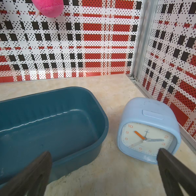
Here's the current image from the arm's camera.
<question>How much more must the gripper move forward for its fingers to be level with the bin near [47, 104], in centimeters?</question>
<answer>15.1 cm</answer>
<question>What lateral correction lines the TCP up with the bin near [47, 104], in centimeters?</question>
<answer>12.8 cm to the left</answer>
